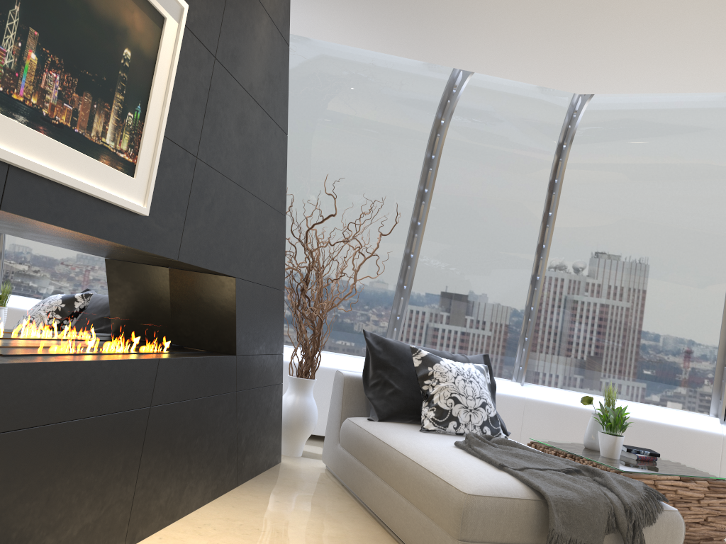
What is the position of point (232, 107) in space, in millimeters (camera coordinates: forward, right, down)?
(2864, -596, -751)

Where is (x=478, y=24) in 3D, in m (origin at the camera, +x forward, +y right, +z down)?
(3.75, 0.69, -1.48)

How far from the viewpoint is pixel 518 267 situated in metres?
5.88

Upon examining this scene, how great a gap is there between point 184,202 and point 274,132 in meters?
1.01

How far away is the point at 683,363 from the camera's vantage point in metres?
5.48

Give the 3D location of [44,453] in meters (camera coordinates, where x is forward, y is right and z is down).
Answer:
(1.93, -0.98, 0.56)

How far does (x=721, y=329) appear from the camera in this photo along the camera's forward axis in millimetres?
5285

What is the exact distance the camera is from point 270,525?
304 centimetres

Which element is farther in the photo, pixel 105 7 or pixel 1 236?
pixel 1 236

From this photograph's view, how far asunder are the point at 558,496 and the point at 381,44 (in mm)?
3017

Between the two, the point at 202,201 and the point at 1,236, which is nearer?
the point at 1,236

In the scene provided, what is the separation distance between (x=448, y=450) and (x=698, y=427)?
2.91m

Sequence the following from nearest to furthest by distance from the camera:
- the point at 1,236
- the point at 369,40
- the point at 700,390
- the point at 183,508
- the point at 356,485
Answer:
the point at 1,236 < the point at 183,508 < the point at 356,485 < the point at 369,40 < the point at 700,390

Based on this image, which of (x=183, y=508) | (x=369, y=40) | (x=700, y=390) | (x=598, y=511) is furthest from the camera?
(x=700, y=390)

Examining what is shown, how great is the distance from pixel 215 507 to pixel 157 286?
1.15m

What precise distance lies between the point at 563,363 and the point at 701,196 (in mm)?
1887

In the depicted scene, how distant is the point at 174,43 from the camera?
2.29 m

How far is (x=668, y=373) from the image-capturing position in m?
5.54

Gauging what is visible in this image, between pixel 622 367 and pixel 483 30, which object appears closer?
pixel 483 30

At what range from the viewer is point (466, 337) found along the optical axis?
5996mm

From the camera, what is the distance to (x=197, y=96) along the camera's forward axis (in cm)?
254

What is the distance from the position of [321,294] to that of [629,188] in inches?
113

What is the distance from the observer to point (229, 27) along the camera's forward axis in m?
2.73
